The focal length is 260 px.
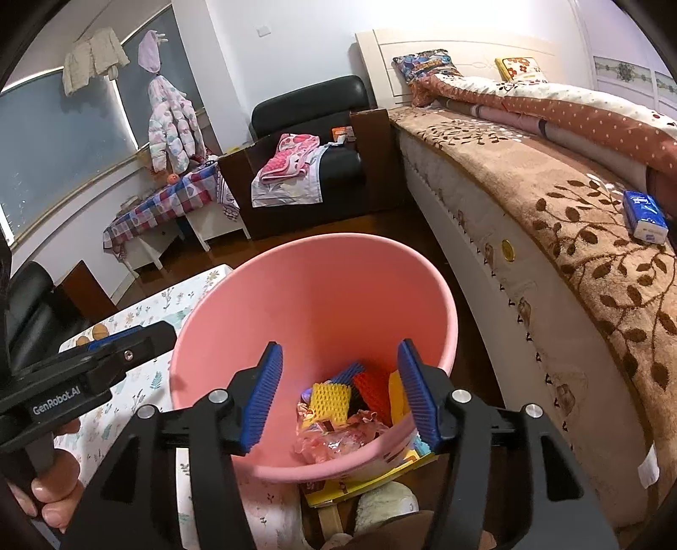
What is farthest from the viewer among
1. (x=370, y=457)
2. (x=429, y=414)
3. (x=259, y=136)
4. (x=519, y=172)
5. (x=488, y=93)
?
(x=259, y=136)

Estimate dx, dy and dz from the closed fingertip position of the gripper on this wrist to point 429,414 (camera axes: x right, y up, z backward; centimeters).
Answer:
(2.7, -0.6, 5.9)

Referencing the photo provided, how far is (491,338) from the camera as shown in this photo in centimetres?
48.7

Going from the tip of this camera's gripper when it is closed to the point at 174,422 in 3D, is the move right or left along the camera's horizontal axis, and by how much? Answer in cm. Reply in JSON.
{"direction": "left", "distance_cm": 5.6}

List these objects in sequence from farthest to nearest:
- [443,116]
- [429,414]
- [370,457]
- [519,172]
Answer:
1. [443,116]
2. [519,172]
3. [370,457]
4. [429,414]

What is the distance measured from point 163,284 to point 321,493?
5.611 ft

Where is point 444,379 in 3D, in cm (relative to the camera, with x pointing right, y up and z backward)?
(3.8, -3.6, -8.5)

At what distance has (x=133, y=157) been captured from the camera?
167.2cm

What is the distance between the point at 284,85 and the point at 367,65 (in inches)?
23.48

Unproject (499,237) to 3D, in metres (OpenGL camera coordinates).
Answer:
(0.273, 0.071, -0.382)

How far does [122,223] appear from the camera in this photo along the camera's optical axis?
1372 millimetres

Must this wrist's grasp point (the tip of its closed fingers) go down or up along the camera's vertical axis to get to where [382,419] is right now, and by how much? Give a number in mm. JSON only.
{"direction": "down", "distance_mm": 124}

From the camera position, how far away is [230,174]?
1201 mm

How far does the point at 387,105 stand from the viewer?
1.404 m

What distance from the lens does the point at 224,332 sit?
23.4cm

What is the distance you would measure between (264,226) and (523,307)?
1.326 m

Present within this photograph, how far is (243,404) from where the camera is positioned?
2.92 inches

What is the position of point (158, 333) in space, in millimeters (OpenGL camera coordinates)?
(-104, -31, -121)

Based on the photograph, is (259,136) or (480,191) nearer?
(480,191)

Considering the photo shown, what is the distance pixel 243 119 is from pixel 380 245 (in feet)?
6.123

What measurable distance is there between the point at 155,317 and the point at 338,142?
4.216ft

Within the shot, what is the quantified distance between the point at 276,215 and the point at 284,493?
1306 millimetres

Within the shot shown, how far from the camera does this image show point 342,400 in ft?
0.995

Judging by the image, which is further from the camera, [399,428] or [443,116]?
[443,116]

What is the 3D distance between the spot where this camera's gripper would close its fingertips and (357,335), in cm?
18.7

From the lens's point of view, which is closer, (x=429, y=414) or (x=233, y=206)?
(x=429, y=414)

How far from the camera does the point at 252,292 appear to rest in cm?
25.9
